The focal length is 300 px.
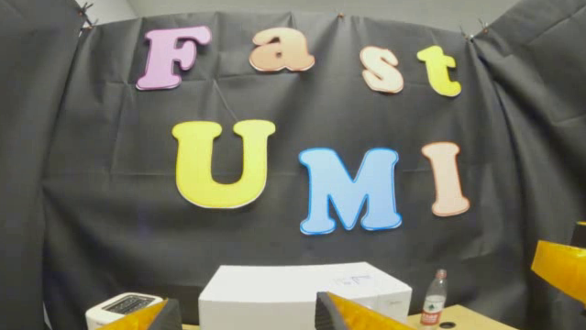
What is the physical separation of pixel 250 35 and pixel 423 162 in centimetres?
91.6

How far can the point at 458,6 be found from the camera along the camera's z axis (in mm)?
2001

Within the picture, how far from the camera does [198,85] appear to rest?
3.428ft

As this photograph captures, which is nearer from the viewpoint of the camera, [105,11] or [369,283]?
[369,283]

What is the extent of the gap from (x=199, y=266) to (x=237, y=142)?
49.0 cm

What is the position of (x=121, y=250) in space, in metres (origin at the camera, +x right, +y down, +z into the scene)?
(-0.557, 0.329, 0.811)

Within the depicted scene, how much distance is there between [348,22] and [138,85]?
989 mm

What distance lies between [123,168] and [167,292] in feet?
1.68

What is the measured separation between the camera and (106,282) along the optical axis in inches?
30.82

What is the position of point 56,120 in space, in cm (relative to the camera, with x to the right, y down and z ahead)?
(-93.2, -20.9, 87.6)

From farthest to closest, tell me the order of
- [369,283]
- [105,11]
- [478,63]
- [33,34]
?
[105,11] > [478,63] > [33,34] > [369,283]

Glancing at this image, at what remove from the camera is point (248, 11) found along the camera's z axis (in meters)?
1.17

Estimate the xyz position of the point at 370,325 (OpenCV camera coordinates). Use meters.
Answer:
(0.036, 0.076, 0.104)

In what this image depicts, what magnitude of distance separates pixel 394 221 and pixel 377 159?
260 mm

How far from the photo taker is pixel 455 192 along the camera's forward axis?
1.04 metres

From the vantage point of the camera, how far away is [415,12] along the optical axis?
220.6cm

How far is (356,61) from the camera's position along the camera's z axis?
114.1 cm

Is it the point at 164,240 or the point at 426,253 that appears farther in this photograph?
the point at 426,253

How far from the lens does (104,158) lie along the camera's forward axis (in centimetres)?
88.6

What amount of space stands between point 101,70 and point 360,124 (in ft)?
3.62

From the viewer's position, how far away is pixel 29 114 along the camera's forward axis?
2.348 feet

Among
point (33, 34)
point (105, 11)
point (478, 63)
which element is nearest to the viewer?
point (33, 34)
